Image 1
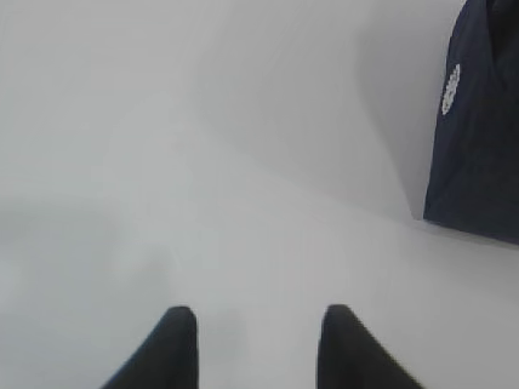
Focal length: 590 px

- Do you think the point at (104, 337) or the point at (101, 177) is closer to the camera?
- The point at (104, 337)
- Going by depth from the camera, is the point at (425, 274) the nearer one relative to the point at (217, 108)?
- Yes
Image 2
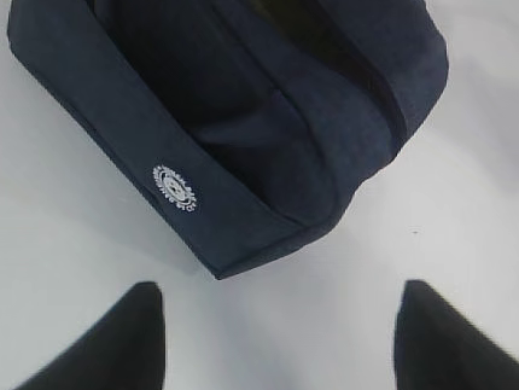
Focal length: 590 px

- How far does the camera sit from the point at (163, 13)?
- 11 inches
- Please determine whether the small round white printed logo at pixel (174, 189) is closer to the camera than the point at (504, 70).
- Yes
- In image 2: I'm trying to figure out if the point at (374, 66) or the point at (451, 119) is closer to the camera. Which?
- The point at (374, 66)
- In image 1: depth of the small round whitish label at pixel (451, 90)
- 16 inches
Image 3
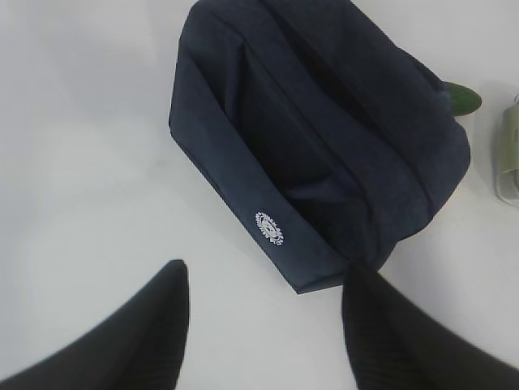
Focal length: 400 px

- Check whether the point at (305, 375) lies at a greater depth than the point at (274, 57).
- Yes
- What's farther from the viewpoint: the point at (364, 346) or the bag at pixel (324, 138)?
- The bag at pixel (324, 138)
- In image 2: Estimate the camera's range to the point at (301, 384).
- 17 inches
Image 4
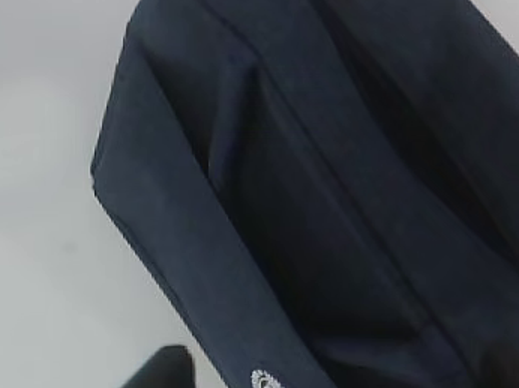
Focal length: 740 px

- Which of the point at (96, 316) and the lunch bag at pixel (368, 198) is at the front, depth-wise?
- The lunch bag at pixel (368, 198)
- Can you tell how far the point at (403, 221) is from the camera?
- 9 inches
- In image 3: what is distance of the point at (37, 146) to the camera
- 15 inches
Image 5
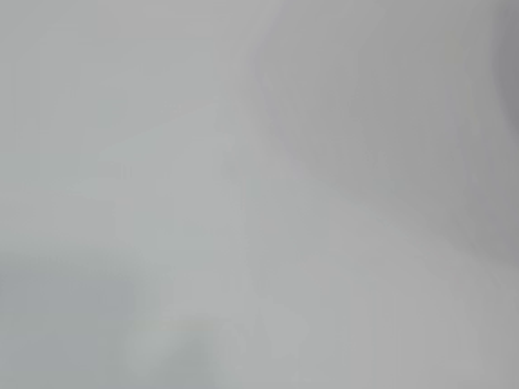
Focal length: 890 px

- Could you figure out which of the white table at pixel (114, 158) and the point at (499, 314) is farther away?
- The white table at pixel (114, 158)
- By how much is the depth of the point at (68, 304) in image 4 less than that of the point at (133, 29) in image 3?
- 3 inches
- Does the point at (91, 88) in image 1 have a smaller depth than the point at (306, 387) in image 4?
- No
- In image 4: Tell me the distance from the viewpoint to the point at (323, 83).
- 9 inches
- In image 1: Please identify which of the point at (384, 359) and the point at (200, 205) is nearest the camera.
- The point at (384, 359)
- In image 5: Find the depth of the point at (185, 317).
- 17 inches
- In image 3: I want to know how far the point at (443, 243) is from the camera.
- 17 inches
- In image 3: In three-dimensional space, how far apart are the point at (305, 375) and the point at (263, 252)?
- 5 inches
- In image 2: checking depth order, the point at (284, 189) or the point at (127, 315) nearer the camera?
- The point at (127, 315)
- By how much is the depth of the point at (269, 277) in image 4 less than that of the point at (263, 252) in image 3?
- 5 inches
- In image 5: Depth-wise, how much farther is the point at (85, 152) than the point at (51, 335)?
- 3 inches
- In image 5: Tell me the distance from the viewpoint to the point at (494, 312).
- 16 inches
